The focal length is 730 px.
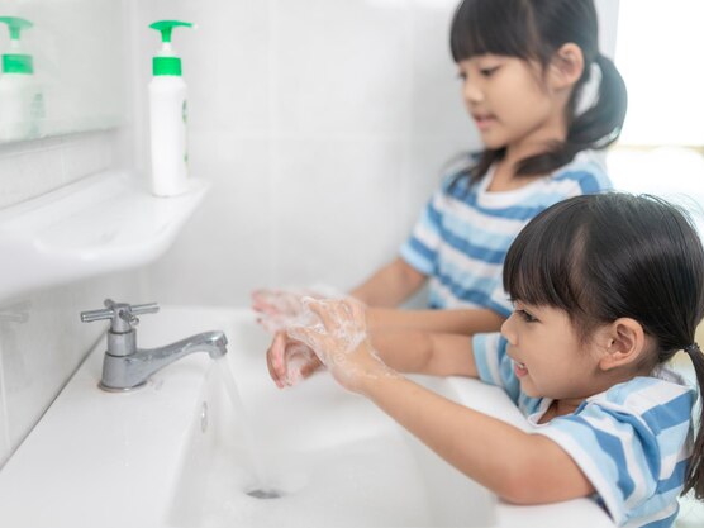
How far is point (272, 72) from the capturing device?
137 cm

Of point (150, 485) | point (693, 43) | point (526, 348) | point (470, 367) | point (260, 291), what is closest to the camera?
point (150, 485)

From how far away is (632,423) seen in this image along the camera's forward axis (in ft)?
2.38

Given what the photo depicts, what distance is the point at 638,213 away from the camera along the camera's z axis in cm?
79

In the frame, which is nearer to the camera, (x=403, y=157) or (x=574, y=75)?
(x=574, y=75)

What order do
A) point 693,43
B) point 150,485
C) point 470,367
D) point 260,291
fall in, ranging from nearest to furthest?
point 150,485
point 470,367
point 260,291
point 693,43

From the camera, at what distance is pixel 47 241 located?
0.64m

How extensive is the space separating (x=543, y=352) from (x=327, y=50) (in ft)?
2.57

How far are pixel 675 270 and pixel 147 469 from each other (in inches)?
23.1

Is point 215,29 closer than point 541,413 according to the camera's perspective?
No

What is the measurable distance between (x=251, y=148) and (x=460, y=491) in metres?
0.81

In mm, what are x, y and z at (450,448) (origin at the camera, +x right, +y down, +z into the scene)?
(98, 185, 733)

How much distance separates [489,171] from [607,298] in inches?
22.5

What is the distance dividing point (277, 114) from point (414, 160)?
0.28m

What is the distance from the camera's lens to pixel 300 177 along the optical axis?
143cm

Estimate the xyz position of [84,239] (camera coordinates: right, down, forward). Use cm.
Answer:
(-24, -2, 67)

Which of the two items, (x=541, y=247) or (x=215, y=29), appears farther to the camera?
(x=215, y=29)

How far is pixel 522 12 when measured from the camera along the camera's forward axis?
1139 millimetres

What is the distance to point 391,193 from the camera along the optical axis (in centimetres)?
144

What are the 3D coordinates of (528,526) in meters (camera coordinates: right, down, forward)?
(0.16, 0.24, 0.67)

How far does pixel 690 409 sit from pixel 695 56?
125 inches

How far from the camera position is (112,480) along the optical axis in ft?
2.34

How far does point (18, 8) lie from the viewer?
0.76 meters
